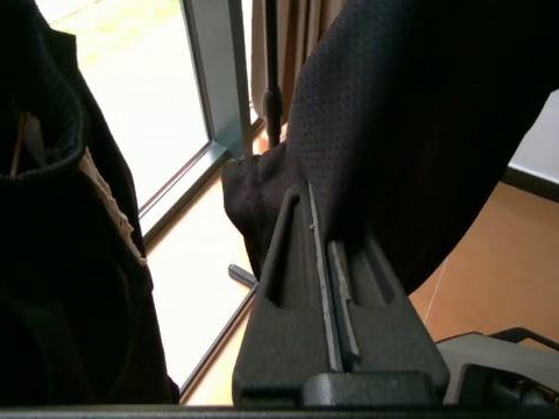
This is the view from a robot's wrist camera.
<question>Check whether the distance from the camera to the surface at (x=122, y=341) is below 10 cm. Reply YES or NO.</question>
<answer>NO</answer>
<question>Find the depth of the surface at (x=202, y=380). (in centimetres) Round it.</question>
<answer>113 cm.</answer>
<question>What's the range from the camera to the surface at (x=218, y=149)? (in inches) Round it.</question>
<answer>About 64 in.</answer>
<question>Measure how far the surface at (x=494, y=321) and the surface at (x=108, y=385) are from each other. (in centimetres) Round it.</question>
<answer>It comes to 122 cm.</answer>
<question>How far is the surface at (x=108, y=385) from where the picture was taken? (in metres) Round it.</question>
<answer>Approximately 0.28 m.</answer>
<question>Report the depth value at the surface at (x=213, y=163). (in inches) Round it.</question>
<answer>That's 63 in.</answer>
